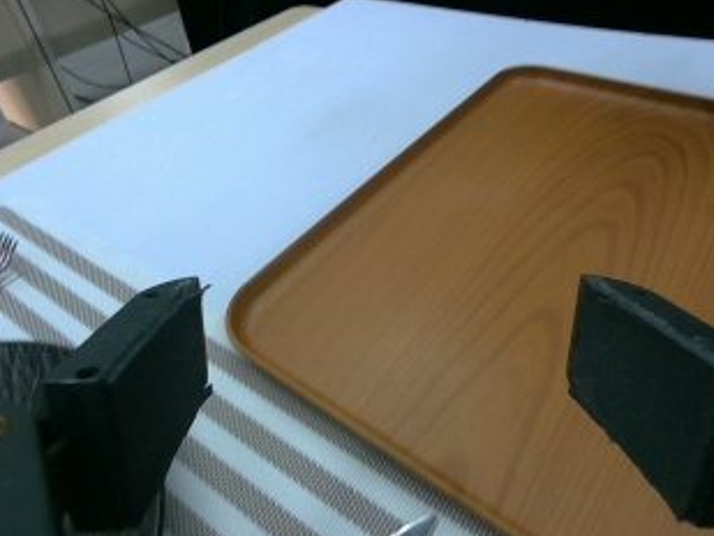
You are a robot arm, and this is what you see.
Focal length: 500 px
- Identify whichever of the point at (608, 331) and the point at (209, 229) lies farther from the camera.
- the point at (209, 229)
- Identify whichever of the point at (102, 17) and the point at (710, 285) lies farther from the camera.
- the point at (102, 17)
- Identify whichever of the point at (253, 391) and the point at (266, 269) lies farther from the camera.
- the point at (266, 269)
- I'd like the distance from the camera to the point at (405, 345). (in meters)
- ~0.258 m
- what is distance between the point at (405, 345) and the point at (253, 391)
(in meters)
- ~0.080 m
- Estimate, in the real 3D scene, the distance from the point at (209, 229) to the point at (710, 285). (in meters)
- ~0.305 m
